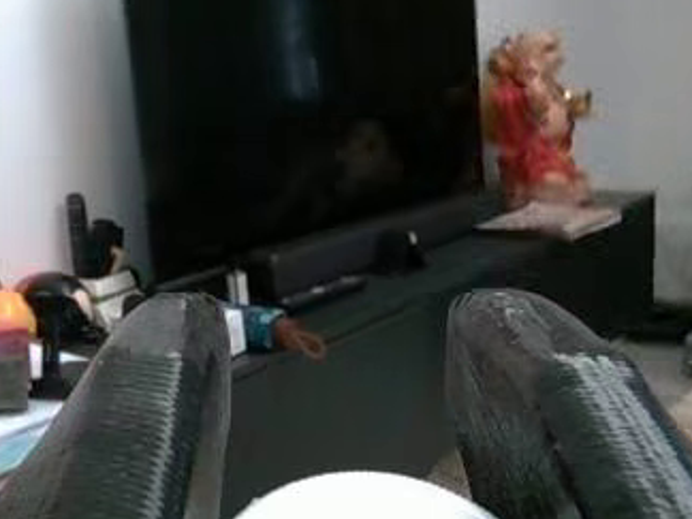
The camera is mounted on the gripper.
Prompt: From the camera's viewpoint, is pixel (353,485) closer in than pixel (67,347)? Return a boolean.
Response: true

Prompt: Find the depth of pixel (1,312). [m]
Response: 1.182 metres

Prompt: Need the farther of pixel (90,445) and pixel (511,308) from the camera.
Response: pixel (511,308)

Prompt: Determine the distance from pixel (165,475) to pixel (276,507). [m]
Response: 0.016 metres

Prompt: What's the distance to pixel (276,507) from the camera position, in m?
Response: 0.074 metres

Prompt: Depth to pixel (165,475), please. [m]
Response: 0.061 metres

